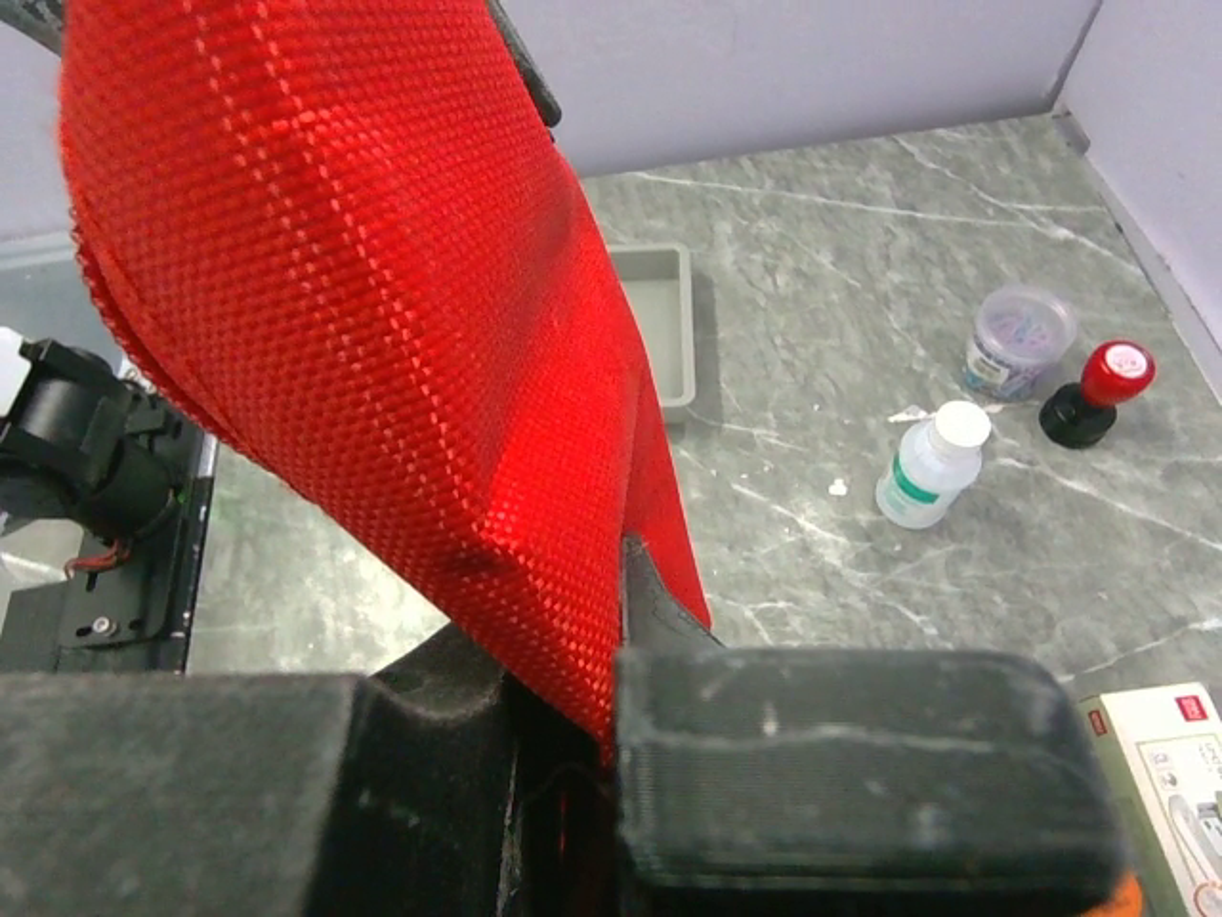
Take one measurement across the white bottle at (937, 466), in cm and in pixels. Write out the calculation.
Physical span ≈ 4.3 cm
Endpoints: (904, 436), (962, 488)
Span in pixels = √((962 - 904)² + (488 - 436)²) = 78 px
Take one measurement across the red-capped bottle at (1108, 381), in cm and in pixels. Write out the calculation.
Physical span ≈ 7.8 cm
Endpoints: (1055, 440), (1141, 347)
Span in pixels = √((1141 - 1055)² + (440 - 347)²) = 127 px
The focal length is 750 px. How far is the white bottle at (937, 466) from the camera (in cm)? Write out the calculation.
Depth = focal length × physical span / span in pixels = 750 × 4.3 / 78 = 41.3 cm
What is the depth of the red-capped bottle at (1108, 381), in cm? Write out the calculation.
Depth = focal length × physical span / span in pixels = 750 × 7.8 / 127 = 46.1 cm
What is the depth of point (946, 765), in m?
0.032
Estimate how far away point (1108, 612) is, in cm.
44.7
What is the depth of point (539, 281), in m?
0.093
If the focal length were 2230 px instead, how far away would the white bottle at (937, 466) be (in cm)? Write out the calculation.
Depth = focal length × physical span / span in pixels = 2230 × 4.3 / 78 = 122.9 cm
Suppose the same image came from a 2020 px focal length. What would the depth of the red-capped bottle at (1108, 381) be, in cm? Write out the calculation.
Depth = focal length × physical span / span in pixels = 2020 × 7.8 / 127 = 124.1 cm
